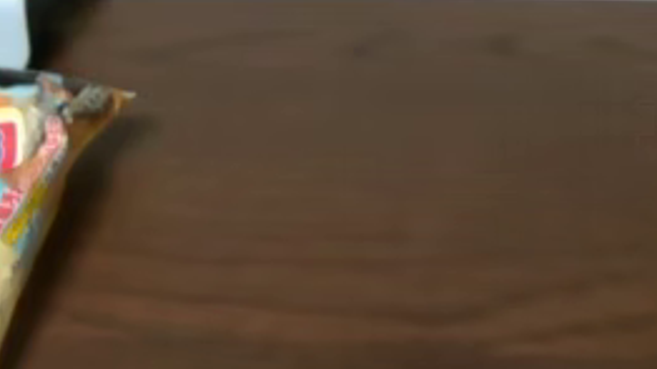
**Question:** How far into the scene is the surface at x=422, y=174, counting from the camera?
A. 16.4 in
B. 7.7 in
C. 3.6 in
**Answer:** A. 16.4 in

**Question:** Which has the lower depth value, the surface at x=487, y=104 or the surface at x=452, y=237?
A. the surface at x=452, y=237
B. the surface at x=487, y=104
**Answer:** A. the surface at x=452, y=237

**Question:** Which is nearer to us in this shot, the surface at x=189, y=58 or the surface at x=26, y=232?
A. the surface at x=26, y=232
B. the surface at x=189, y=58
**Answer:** A. the surface at x=26, y=232

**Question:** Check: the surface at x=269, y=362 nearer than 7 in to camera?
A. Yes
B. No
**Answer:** B. No

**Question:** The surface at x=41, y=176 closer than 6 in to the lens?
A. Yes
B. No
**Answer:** B. No

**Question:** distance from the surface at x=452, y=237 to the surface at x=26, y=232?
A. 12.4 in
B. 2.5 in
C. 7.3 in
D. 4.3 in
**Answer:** C. 7.3 in

